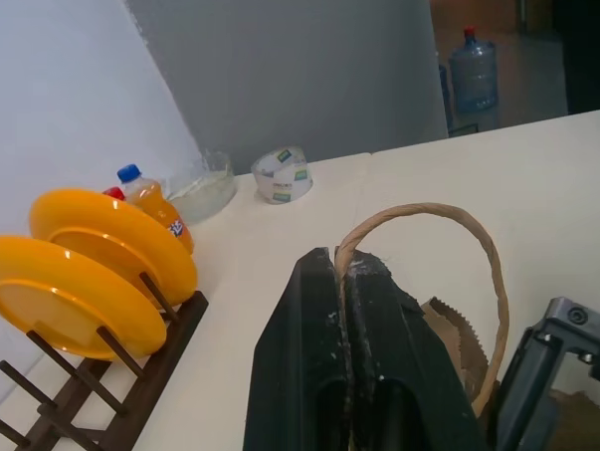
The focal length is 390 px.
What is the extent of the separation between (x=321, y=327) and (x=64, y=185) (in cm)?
61.4

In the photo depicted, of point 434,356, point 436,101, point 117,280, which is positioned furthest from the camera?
point 436,101

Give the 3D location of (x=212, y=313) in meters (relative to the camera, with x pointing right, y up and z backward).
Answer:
(-0.103, -0.104, -0.465)

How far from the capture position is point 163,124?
76.6cm

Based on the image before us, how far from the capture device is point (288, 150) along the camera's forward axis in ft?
2.127

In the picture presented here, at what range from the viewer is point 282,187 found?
60.5 centimetres

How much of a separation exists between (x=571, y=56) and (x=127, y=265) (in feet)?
3.278

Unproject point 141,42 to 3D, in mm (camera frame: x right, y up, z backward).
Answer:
(-298, 346, -734)

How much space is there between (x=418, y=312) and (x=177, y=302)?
41.8 centimetres

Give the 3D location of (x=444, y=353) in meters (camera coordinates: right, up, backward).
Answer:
(0.023, -0.021, -0.063)

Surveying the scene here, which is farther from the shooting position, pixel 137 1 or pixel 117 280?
pixel 137 1

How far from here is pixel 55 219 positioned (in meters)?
0.372

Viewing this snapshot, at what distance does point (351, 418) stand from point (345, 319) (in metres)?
0.016

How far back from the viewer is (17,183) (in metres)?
0.506

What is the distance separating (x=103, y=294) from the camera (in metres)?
0.328

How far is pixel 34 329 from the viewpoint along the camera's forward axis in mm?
382

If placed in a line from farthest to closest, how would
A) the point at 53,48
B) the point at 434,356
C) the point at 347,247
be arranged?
the point at 53,48 → the point at 347,247 → the point at 434,356

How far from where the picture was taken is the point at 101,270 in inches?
12.71

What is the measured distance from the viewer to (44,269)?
31.3 cm

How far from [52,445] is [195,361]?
0.500 feet

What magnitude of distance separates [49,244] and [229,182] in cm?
39.8

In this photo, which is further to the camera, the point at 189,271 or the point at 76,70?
the point at 76,70

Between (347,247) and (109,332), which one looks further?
(109,332)
